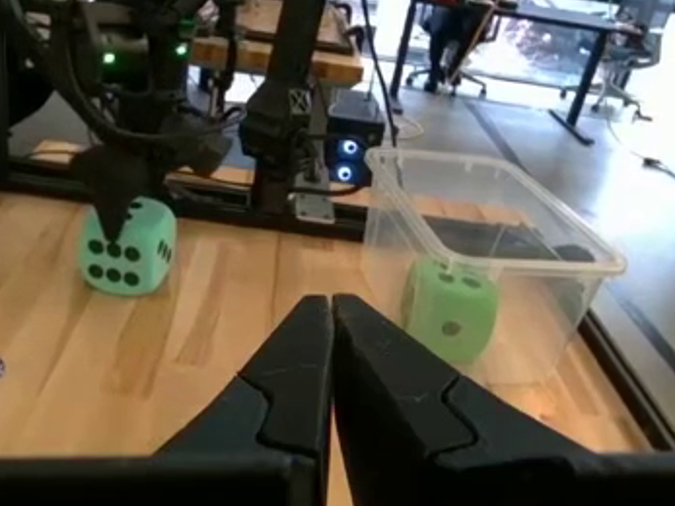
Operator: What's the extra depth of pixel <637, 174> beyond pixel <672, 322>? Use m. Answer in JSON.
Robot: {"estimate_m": 1.5}
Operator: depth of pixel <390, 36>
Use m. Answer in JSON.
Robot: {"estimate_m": 4.5}
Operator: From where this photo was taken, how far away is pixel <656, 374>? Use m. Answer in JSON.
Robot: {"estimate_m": 2.2}
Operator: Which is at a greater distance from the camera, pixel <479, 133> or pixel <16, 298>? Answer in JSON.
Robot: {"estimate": "pixel <479, 133>"}
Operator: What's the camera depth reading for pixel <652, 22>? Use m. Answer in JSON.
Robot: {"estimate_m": 4.6}
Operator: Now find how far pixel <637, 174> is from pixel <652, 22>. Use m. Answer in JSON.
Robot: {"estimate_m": 1.4}
